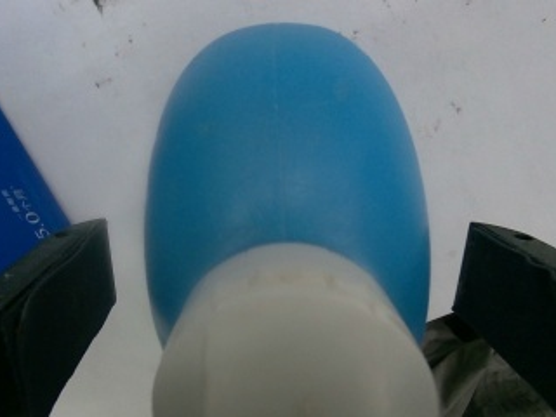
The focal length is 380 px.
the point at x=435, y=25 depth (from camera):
0.20 meters.
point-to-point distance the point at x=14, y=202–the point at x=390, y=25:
0.22 meters.
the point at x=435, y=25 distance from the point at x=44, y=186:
0.24 meters.
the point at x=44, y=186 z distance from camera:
0.22 meters.
